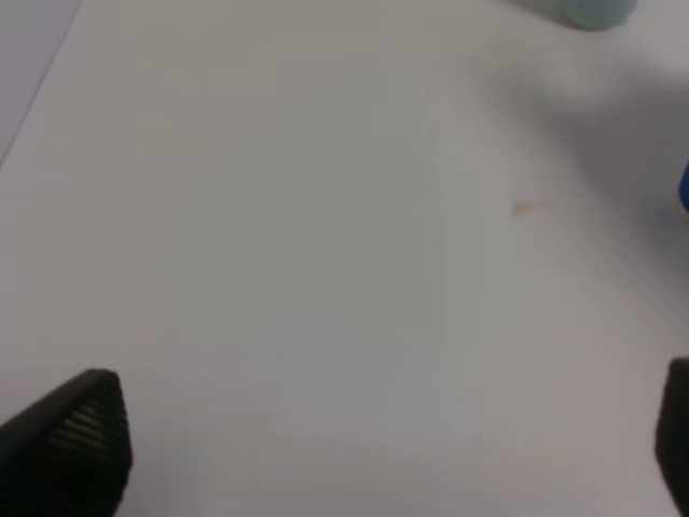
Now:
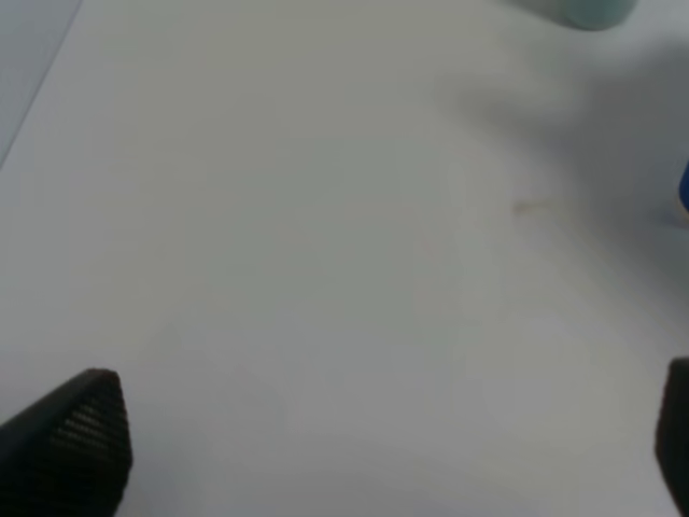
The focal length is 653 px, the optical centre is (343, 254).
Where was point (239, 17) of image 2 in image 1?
[239, 17]
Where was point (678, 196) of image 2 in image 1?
[678, 197]
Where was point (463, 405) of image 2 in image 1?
[462, 406]
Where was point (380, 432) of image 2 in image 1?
[379, 433]
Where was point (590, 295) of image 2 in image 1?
[590, 296]
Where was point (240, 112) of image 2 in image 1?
[240, 112]
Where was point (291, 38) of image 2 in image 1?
[290, 37]
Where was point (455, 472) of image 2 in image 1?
[454, 473]
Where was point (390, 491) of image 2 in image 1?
[389, 493]
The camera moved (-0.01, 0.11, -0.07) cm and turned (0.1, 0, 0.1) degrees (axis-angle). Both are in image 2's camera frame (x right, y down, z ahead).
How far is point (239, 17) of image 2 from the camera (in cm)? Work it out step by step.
In image 1: (239, 17)
Lens distortion: small
Without the rotation = (239, 17) rotated by (-0.1, 0, -0.1) degrees = (239, 18)
Disparity in y = 18 − 17 = 1 px, too small to triangulate
Estimated depth ≈ 54.8 cm
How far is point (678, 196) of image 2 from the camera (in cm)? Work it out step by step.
In image 1: (678, 197)
Lens distortion: small
Without the rotation = (678, 197) rotated by (-0.1, 0, -0.1) degrees = (678, 198)
Disparity in y = 198 − 196 = 2 px, too small to triangulate
Estimated depth ≈ 42.0 cm
